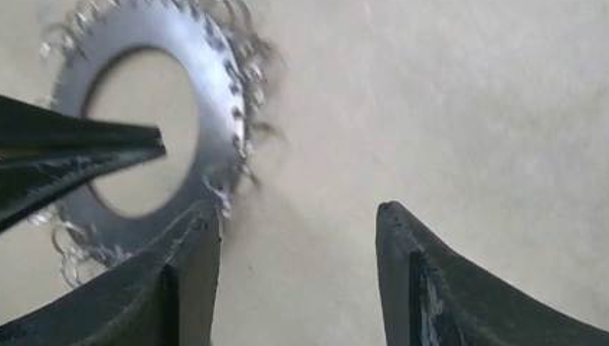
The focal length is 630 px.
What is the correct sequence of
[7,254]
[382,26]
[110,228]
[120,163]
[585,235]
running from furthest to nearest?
[7,254] → [110,228] → [382,26] → [120,163] → [585,235]

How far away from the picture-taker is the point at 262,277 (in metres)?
0.267

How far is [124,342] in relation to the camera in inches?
2.90

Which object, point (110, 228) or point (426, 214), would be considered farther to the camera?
point (110, 228)

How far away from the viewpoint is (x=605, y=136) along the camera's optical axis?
201 mm

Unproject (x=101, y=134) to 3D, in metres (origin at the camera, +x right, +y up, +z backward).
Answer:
(-0.070, 0.013, -0.216)

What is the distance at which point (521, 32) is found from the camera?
21.8cm

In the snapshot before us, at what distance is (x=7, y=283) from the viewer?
0.362 metres

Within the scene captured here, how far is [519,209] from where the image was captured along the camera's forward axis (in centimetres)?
21.3

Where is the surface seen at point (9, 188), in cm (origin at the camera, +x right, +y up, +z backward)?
(-8.8, -0.4, -18.5)

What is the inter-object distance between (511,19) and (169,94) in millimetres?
166

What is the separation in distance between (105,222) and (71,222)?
27 mm

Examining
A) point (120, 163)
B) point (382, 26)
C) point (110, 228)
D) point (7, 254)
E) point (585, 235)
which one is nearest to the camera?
point (585, 235)

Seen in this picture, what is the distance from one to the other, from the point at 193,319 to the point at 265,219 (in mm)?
154

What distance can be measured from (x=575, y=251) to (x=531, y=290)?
19 mm

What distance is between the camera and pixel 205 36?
0.299m

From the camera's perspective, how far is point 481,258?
0.218m

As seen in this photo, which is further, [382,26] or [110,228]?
[110,228]

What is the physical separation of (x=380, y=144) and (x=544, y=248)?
7.1 centimetres

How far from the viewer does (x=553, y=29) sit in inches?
8.36

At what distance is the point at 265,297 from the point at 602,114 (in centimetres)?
14.8

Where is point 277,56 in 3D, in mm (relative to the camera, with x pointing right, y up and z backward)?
(-12, 51, -275)

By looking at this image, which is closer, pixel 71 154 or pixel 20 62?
pixel 71 154
